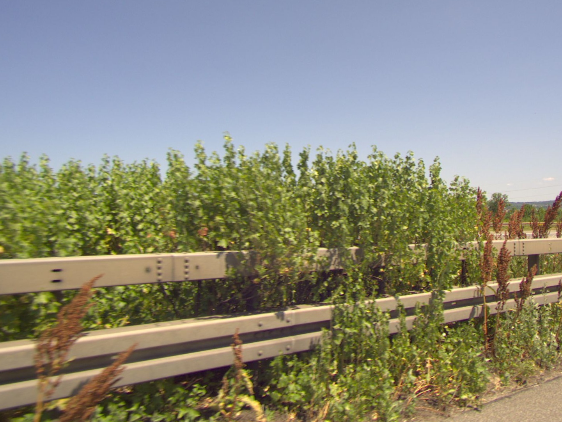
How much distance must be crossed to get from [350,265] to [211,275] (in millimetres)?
1152

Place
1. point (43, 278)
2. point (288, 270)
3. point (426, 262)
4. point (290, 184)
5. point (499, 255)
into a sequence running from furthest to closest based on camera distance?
1. point (499, 255)
2. point (426, 262)
3. point (290, 184)
4. point (288, 270)
5. point (43, 278)

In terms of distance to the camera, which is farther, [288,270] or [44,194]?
[44,194]

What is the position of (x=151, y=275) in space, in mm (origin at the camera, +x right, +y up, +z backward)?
(-842, -409, -2595)

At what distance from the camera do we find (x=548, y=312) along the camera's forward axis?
4.19 m

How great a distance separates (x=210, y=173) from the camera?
2810mm

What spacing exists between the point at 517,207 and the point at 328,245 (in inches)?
160

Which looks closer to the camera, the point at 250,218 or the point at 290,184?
the point at 250,218

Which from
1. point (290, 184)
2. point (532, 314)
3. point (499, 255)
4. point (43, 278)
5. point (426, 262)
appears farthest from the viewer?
point (499, 255)

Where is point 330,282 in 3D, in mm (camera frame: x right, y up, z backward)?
(416, -565, -3169)

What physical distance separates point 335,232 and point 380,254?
1.89 feet

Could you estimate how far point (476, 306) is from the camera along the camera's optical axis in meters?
3.63

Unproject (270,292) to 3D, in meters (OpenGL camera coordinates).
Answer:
(-0.08, -0.59, -2.90)

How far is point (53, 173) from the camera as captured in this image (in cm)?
399

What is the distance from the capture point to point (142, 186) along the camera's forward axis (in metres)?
3.98

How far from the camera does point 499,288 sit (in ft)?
12.9

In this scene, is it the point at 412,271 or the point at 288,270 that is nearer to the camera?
the point at 288,270

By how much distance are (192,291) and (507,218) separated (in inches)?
190

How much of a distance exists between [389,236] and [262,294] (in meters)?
1.16

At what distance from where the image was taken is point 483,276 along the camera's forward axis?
4380mm

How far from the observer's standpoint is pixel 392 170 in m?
3.63

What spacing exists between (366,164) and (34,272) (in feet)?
8.47

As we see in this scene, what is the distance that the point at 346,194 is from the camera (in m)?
3.19
